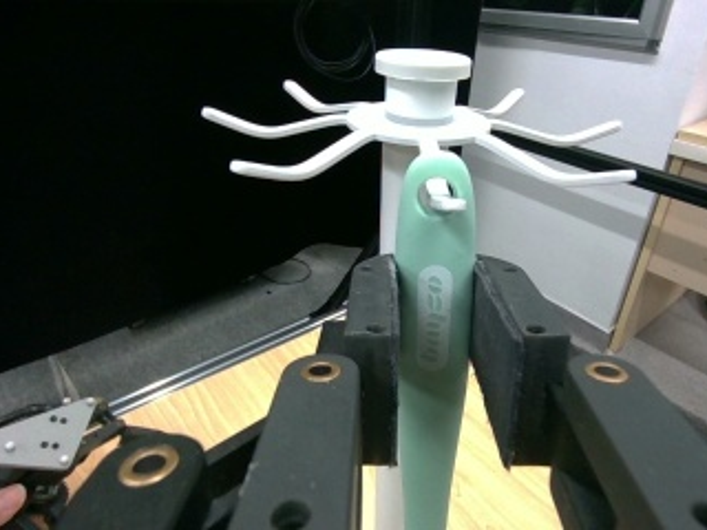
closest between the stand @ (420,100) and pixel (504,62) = stand @ (420,100)
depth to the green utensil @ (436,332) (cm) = 10.5
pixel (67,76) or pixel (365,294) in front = pixel (365,294)
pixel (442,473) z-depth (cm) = 13.8
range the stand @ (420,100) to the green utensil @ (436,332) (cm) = 5.7
